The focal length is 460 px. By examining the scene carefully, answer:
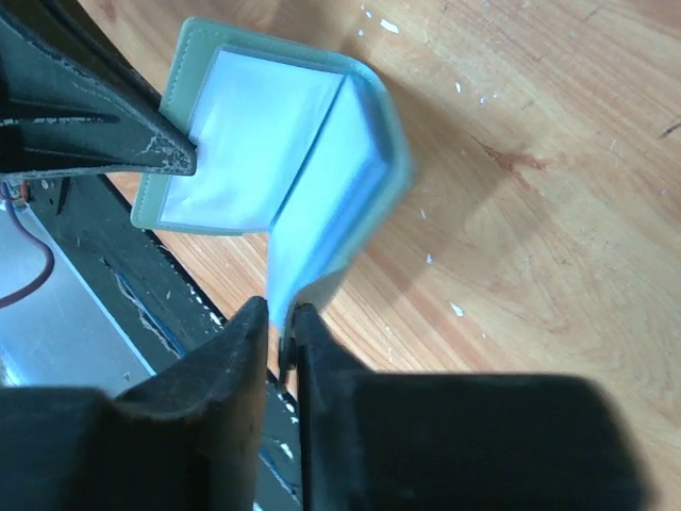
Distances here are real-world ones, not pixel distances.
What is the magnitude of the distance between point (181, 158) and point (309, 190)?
0.175ft

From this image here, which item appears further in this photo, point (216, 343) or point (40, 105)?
point (40, 105)

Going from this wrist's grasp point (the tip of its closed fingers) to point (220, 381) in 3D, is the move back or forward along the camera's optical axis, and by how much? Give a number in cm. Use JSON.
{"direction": "back", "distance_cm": 6.6}

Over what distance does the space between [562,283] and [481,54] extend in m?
0.092

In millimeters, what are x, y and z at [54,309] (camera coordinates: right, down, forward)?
(-319, 60, 480)

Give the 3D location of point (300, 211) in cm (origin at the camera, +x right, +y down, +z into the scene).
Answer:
(-1.7, -1.8, 18.6)

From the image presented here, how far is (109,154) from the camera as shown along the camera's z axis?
175mm

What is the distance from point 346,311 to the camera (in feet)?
0.825

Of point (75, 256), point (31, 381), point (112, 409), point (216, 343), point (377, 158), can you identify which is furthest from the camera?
point (31, 381)

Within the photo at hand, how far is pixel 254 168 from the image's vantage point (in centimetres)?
19.6

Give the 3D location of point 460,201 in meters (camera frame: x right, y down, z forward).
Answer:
(0.049, -0.022, 0.196)

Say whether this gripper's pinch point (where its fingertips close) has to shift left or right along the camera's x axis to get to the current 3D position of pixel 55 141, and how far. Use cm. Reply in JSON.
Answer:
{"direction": "left", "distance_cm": 9.0}

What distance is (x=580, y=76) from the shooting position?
0.523 feet

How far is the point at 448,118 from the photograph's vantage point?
0.614 ft

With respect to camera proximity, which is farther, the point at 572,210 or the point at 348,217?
the point at 572,210

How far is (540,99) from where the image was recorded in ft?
0.550

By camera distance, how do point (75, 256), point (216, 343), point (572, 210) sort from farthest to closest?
point (75, 256) > point (572, 210) > point (216, 343)

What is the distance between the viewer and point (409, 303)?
0.745 ft

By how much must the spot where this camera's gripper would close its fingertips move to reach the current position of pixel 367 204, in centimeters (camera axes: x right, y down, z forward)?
(2.8, -3.4, 0.2)

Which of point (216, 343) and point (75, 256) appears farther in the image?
point (75, 256)

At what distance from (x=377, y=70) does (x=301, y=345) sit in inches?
5.37

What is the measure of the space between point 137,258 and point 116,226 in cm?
3.2

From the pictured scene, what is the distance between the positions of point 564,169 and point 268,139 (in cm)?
11.3

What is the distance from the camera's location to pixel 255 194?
0.206m

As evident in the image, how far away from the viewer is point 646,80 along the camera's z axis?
15.1 cm

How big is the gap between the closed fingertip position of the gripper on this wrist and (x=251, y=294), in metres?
0.147

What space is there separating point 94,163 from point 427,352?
17.4 cm
